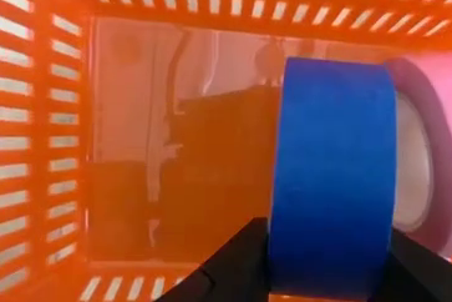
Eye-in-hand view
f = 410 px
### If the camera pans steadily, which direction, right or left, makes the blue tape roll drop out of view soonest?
Left

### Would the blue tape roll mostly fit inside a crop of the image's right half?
Yes

